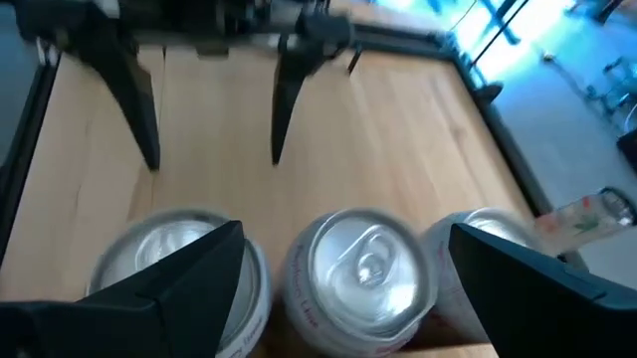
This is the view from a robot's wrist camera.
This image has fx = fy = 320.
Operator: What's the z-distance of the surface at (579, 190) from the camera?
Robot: Depth: 2.05 m.
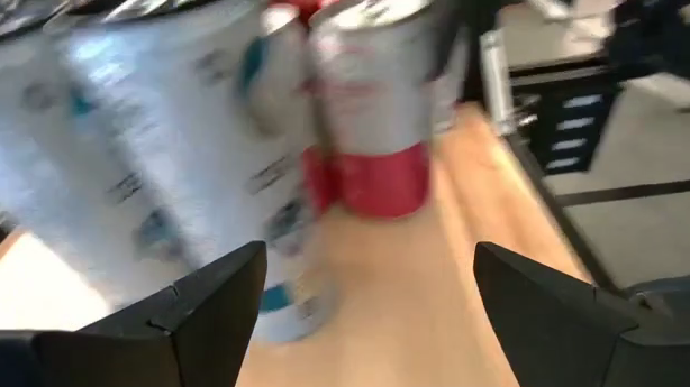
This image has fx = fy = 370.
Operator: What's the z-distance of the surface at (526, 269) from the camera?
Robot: Depth: 0.08 m.
